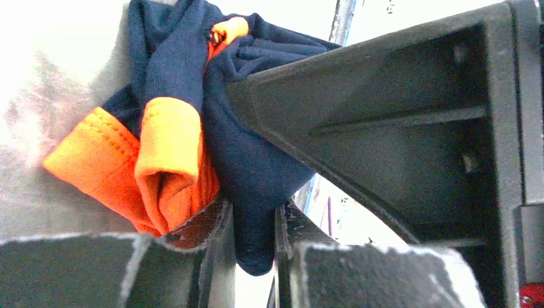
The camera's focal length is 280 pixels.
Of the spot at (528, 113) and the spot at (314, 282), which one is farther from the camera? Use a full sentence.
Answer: Depth comparison of the spot at (314, 282) and the spot at (528, 113): the farther is the spot at (528, 113).
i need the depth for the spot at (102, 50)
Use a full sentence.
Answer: The photo places the spot at (102, 50) at a depth of 7.4 cm.
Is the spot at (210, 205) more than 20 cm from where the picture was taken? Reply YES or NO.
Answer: NO.
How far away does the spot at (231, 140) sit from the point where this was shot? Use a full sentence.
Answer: The distance between the lens and the spot at (231, 140) is 9.9 cm.
